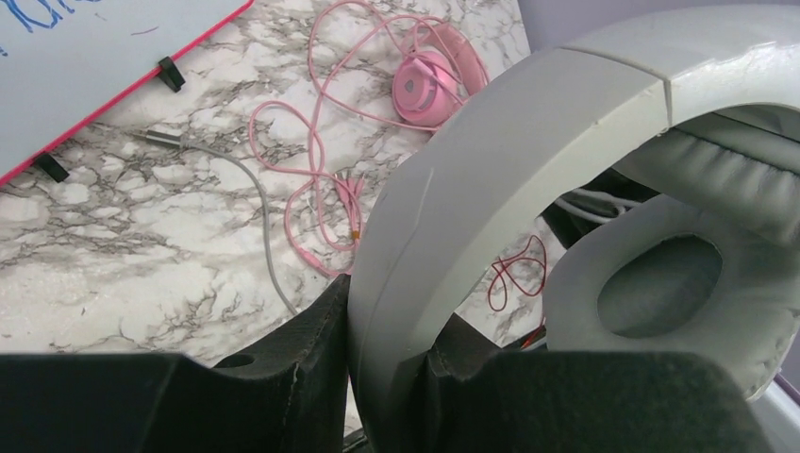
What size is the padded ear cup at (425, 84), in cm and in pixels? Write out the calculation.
True span ~ 10.2 cm
Edges: (425, 51), (425, 125)
Apparent span = 125 - 51 = 74 px
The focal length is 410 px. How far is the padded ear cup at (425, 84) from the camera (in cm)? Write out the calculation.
Distance from the camera = focal length * true span / apparent span = 410 * 10.2 / 74 = 56.5 cm
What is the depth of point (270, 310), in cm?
49.6
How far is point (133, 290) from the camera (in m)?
0.420
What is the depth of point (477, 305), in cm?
68.6
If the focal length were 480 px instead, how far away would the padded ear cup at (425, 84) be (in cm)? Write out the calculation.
Distance from the camera = focal length * true span / apparent span = 480 * 10.2 / 74 = 66.2 cm
